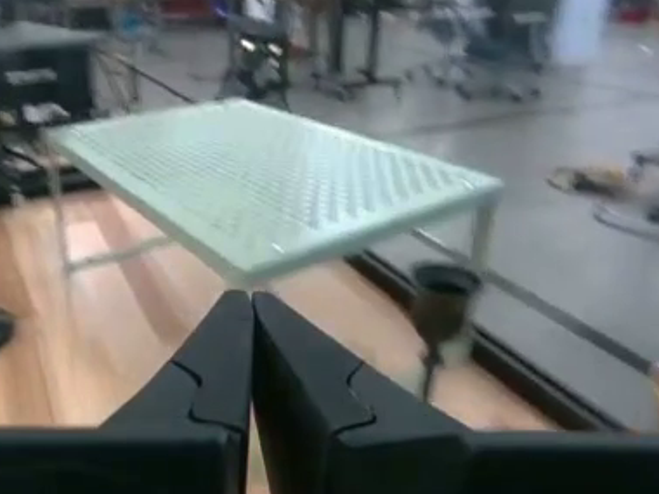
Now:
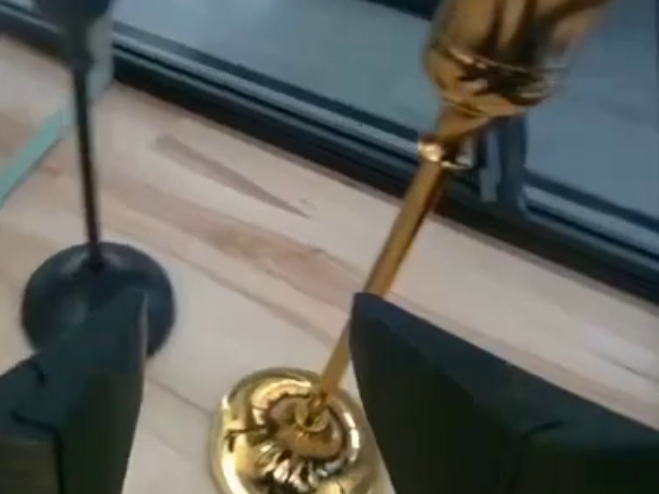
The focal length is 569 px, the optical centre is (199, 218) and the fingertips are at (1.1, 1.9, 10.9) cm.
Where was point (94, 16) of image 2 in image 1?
[445, 340]
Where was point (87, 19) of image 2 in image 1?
[441, 341]
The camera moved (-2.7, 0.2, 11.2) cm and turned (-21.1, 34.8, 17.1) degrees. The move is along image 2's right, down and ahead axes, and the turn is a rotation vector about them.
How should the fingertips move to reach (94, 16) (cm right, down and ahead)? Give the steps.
Same point in image 1: (445, 340)
Lens distortion: small
Corrected for the turn = (445, 340) rotated by (21.1, -34.8, -17.1) degrees = (77, 102)
Parallax in y = 102 - 16 = 86 px
Pixels from centre = 102 - 218 = -116 px
Depth = (focal length * move down - pixels from centre * move ahead) / parallax = (569 * 0.2 - (-116) * 11.2) / 86 = (113.8 - (-1299.2)) / 86 = 1413 / 86 = 16.4 cm
Right of the camera = (x - centre x) * depth / focal length = (94 - 199) * 16.4 / 569 = -3.0 cm
Down from the camera = (y - centre y) * depth / focal length = (16 - 218) * 16.4 / 569 = -5.8 cm
From the fingertips = (right, down, depth) - fingertips = (-3.0, -5.8, 16.4) - (1.1, 1.9, 10.9) = (-4.1, -7.7, 5.5) cm
Between the fingers? no
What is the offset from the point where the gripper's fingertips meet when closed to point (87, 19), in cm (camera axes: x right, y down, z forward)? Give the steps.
Same point in image 1: (441, 341)
Lens distortion: small
Corrected for the turn = (441, 341) rotated by (21.1, -34.8, -17.1) degrees = (74, 104)
Parallax in y = 104 - 19 = 85 px
Pixels from centre = 104 - 218 = -114 px
Depth = (focal length * move down - pixels from centre * move ahead) / parallax = (569 * 0.2 - (-114) * 11.2) / 85 = (113.8 - (-1276.8)) / 85 = 1390.6 / 85 = 16.4 cm
Right of the camera = (x - centre x) * depth / focal length = (87 - 199) * 16.4 / 569 = -3.2 cm
Down from the camera = (y - centre y) * depth / focal length = (19 - 218) * 16.4 / 569 = -5.7 cm
From the fingertips = (right, down, depth) - fingertips = (-3.2, -5.7, 16.4) - (1.1, 1.9, 10.9) = (-4.3, -7.6, 5.5) cm
Between the fingers? no
